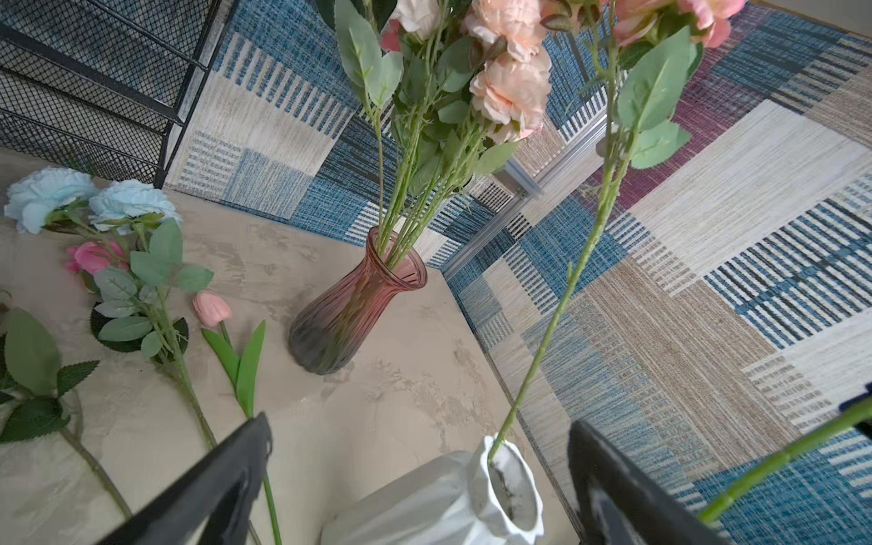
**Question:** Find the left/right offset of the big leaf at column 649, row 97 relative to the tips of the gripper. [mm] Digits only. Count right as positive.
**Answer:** 144

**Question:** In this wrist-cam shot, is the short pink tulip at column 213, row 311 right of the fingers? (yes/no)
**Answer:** no

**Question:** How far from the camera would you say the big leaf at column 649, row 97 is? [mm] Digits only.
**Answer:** 192

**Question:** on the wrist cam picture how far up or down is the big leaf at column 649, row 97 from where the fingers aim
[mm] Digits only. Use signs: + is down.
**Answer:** -89

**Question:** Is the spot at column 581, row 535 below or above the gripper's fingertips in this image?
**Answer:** below

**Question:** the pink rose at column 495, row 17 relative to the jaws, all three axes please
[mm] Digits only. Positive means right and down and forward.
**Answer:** 61, -145, 248

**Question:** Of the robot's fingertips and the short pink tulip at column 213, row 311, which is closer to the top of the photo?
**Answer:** the short pink tulip at column 213, row 311

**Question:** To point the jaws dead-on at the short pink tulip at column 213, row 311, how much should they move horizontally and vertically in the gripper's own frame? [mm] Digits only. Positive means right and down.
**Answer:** -260, 133

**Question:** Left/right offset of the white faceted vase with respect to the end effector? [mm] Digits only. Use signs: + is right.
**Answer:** 15

